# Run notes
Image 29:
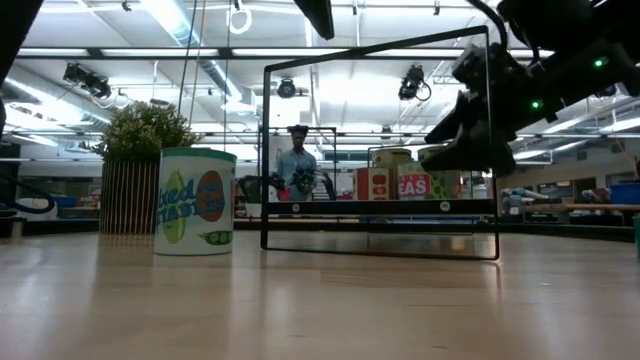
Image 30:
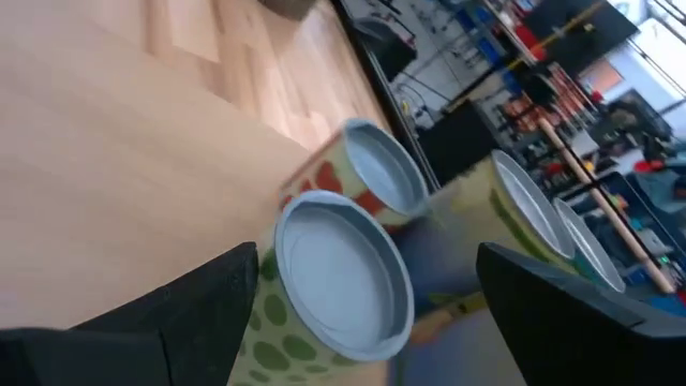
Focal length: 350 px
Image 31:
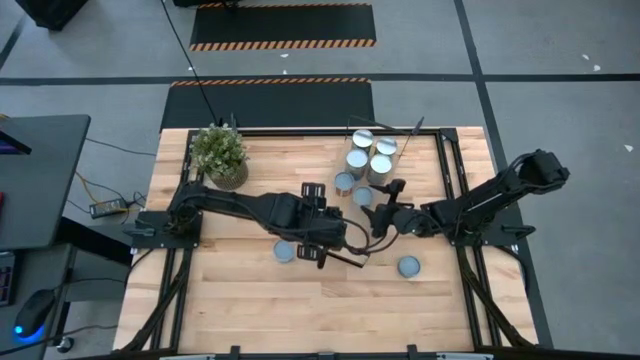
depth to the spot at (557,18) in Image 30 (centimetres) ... 232
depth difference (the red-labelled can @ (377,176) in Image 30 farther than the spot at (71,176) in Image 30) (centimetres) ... 5
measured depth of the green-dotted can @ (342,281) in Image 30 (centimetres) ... 13
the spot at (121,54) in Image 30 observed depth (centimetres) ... 19
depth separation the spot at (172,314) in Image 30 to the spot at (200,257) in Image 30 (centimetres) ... 9
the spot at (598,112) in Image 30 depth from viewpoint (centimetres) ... 239
